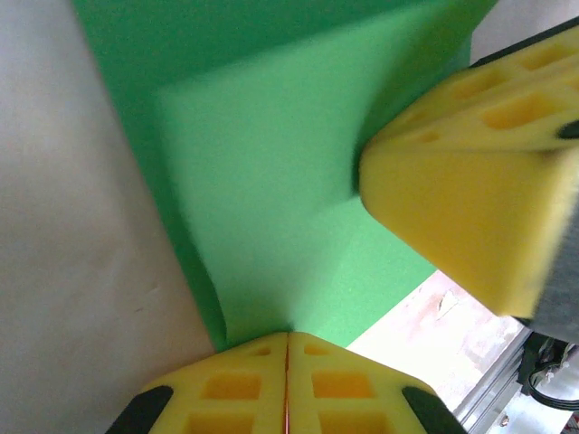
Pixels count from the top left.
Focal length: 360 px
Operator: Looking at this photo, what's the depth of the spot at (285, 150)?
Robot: about 71 millimeters
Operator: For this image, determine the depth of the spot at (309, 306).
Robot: about 94 millimeters
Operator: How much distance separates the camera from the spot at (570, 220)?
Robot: about 50 millimeters
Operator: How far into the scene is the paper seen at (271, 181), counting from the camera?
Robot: about 72 millimeters
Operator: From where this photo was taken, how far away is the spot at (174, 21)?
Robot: about 53 millimeters
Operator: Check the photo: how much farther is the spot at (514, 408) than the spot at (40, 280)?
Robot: about 251 millimeters
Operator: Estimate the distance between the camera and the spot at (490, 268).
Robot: about 60 millimeters
